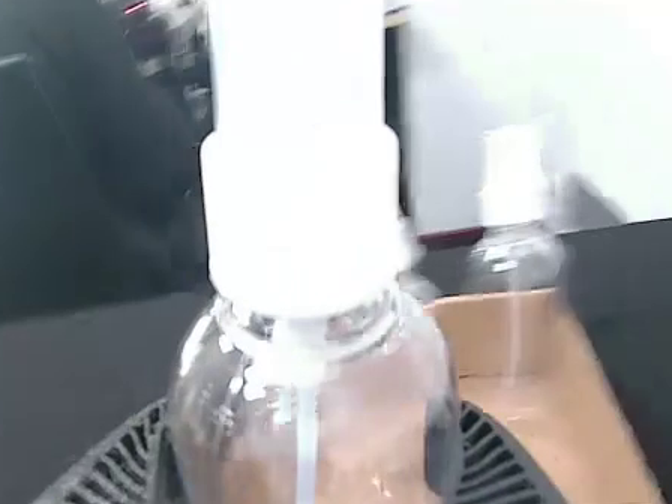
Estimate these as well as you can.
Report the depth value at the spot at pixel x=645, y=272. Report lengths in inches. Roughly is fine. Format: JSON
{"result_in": 17}
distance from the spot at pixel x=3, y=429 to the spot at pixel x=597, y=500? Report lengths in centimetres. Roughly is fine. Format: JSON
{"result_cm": 31}
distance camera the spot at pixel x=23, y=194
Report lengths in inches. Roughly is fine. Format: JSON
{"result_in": 28}
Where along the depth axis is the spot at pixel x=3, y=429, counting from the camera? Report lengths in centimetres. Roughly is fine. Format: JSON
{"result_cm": 37}
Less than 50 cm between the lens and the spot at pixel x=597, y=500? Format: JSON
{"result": true}
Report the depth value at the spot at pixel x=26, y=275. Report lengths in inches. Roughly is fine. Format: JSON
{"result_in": 30}
